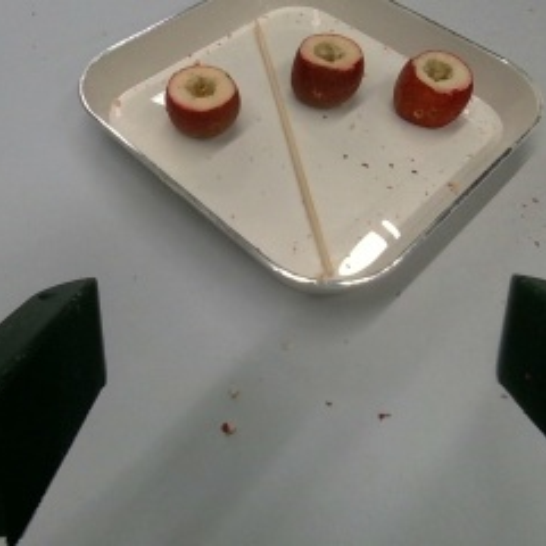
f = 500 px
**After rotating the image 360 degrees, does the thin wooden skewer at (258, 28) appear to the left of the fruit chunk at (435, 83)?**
yes

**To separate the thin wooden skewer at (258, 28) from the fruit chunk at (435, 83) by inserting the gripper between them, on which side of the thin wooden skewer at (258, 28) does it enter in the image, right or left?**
right

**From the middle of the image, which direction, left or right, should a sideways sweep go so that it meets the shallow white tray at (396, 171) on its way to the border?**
right

